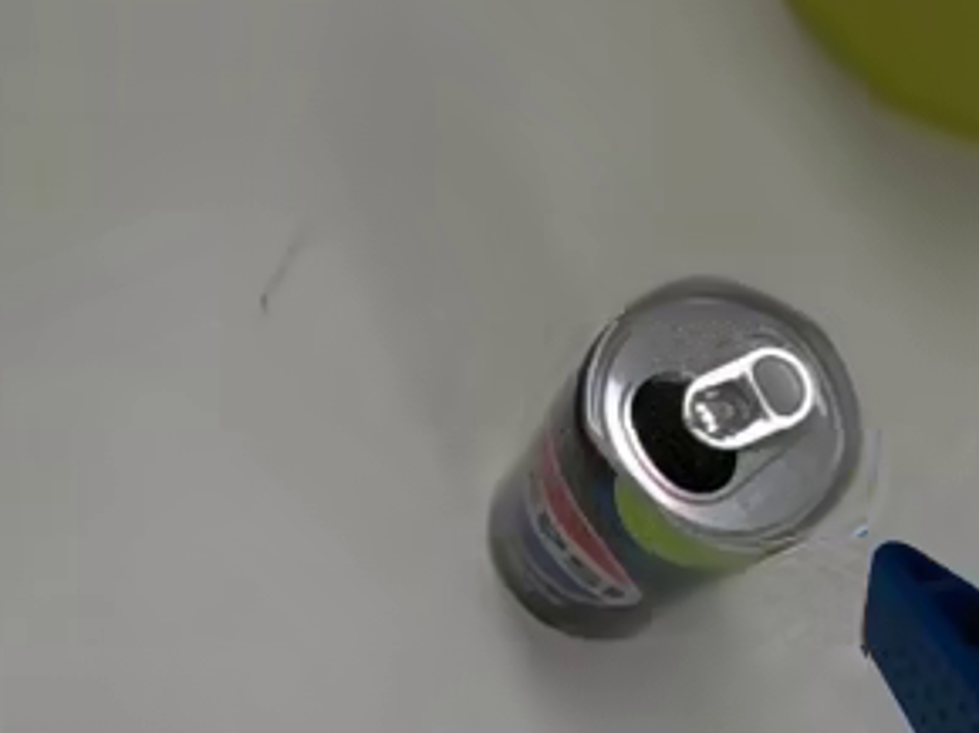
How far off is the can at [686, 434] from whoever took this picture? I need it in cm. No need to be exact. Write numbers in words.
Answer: twenty-four centimetres
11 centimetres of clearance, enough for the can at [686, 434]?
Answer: yes
